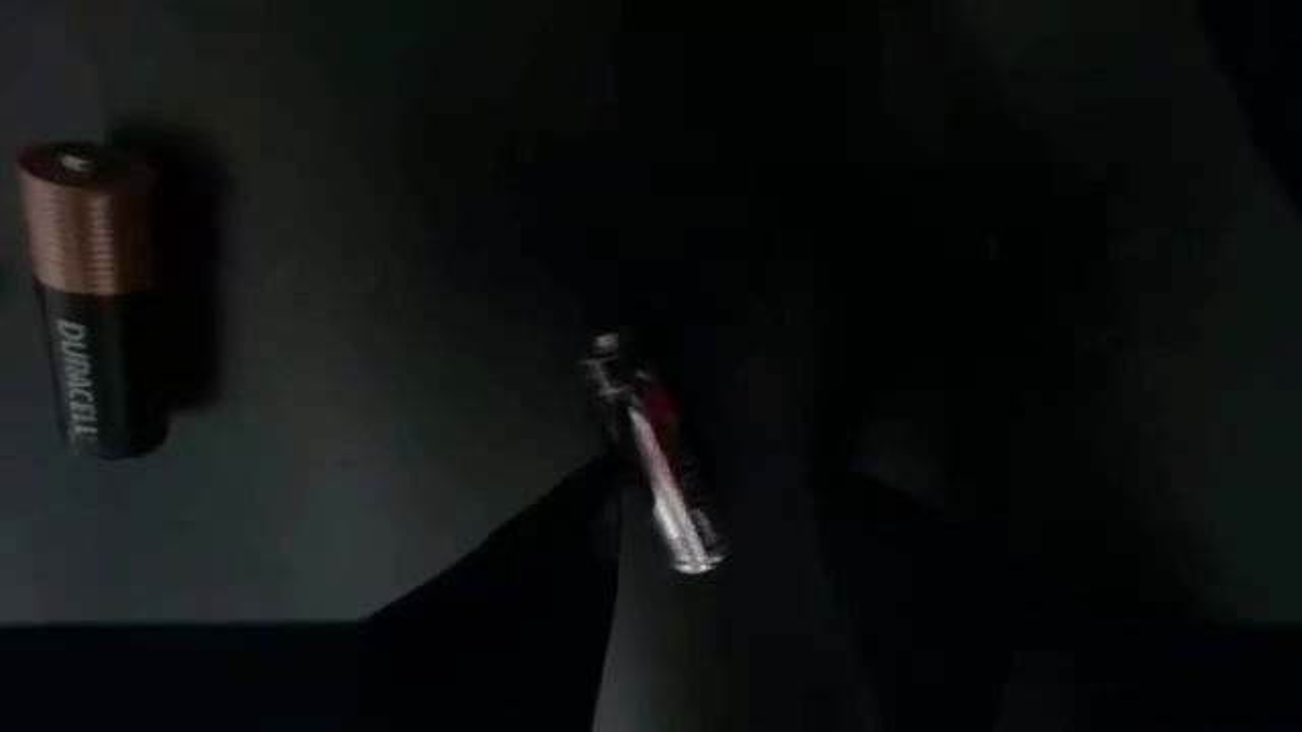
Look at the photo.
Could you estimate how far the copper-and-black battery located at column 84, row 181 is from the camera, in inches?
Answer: approx. 3.4 inches
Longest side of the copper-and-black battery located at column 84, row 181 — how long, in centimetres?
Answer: approx. 5.1 centimetres
